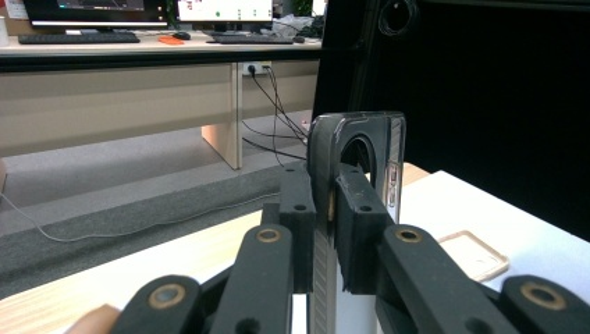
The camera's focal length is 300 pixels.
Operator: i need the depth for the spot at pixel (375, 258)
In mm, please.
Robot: 80 mm
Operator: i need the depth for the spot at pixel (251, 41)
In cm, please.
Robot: 159.8 cm
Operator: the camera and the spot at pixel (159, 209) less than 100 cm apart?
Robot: No
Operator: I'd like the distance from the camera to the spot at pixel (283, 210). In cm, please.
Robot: 8.1 cm
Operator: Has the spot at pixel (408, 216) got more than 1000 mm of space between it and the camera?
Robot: No
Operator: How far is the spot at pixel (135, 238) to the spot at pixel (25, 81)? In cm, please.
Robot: 77.1 cm
